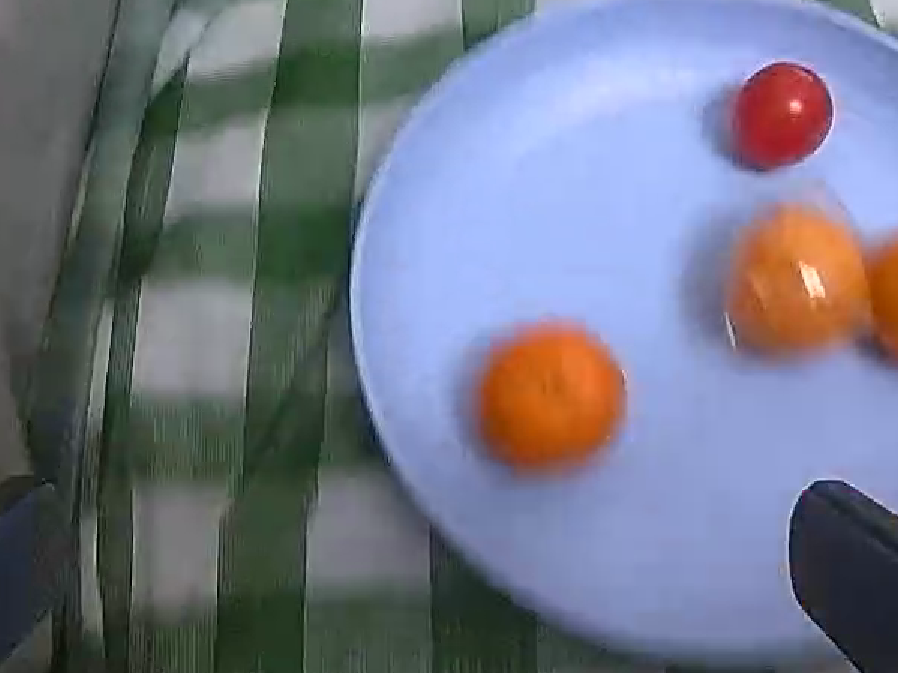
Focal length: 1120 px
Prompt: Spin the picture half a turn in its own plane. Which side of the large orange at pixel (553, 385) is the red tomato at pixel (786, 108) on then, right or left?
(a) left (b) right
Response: (a) left

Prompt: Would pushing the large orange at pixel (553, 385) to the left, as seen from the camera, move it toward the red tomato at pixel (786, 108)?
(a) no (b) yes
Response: (a) no

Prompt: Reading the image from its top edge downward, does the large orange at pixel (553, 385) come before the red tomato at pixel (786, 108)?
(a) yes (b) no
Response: (b) no

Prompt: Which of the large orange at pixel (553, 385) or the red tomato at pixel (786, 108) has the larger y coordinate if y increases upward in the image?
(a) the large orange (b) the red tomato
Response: (b) the red tomato

